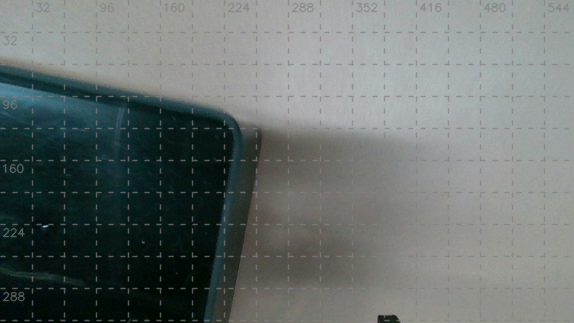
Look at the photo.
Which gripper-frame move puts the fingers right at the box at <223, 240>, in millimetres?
left: 28, then up: 17, then forward: 68
